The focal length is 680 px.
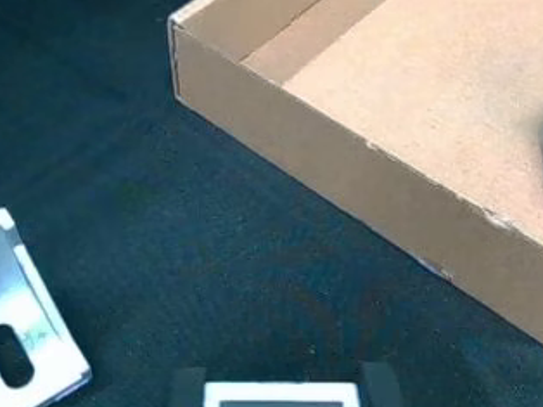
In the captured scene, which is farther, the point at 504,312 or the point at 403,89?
the point at 403,89

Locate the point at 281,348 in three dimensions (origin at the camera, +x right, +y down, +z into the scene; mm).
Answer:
(3, 43, 208)

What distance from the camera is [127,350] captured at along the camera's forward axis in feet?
0.670

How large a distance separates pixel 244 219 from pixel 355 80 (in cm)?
8.2

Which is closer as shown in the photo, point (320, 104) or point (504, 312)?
point (504, 312)

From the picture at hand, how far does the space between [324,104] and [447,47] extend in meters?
0.067

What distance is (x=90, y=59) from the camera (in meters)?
0.278

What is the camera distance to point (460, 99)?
27.5 centimetres

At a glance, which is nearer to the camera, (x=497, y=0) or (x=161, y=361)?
(x=161, y=361)

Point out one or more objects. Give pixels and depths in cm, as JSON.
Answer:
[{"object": "tan cardboard box", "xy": [374, 172], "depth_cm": 21.5}]

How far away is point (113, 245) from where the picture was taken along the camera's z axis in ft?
0.738

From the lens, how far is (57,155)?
0.246 metres

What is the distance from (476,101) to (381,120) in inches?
1.64

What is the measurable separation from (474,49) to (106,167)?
16.4 cm

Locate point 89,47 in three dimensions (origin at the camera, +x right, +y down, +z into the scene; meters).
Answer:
(-0.077, -0.066, 0.282)

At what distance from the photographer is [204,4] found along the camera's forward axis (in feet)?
0.792

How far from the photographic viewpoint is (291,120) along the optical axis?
0.226 meters

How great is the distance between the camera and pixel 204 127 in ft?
0.849
